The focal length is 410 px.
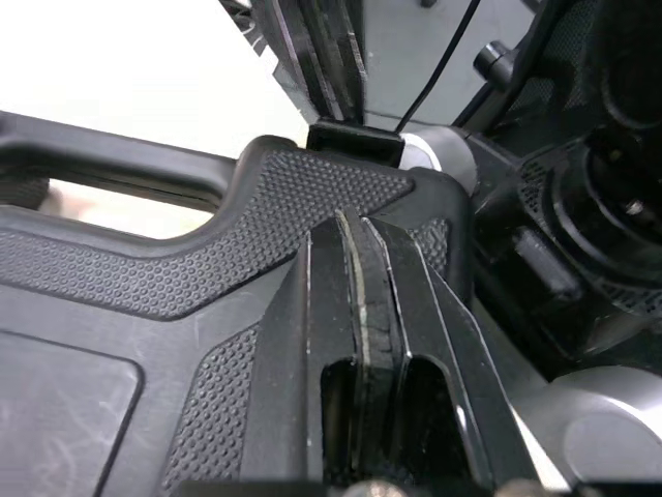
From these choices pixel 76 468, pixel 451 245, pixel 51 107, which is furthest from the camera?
pixel 51 107

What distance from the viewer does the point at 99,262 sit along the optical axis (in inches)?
3.56

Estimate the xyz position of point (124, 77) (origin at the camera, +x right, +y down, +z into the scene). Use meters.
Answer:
(-0.112, -0.092, 0.219)

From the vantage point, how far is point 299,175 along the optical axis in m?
0.11

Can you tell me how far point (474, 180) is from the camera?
303mm

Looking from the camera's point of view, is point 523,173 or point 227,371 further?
point 523,173

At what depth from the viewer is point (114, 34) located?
9.34 inches

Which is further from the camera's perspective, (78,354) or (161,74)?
(161,74)

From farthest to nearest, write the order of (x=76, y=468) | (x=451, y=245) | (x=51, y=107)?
(x=51, y=107) → (x=451, y=245) → (x=76, y=468)

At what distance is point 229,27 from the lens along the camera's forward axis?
0.786 ft

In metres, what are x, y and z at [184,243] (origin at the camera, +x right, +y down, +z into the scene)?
(-0.034, -0.001, 0.094)

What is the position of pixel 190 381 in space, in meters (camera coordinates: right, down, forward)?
(-0.027, 0.026, 0.078)

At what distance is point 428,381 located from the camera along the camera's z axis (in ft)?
0.19

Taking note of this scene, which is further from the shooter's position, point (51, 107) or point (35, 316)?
point (51, 107)

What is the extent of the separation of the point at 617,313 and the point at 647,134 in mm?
103

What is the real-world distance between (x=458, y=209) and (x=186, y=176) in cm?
8.2

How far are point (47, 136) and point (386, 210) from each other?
10.9 centimetres

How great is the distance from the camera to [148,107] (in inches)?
8.20

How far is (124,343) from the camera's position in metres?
0.08

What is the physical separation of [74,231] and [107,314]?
0.02 meters

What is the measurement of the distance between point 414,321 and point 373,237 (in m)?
0.02

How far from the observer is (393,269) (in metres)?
0.07

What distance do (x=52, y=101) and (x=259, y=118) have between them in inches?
4.36
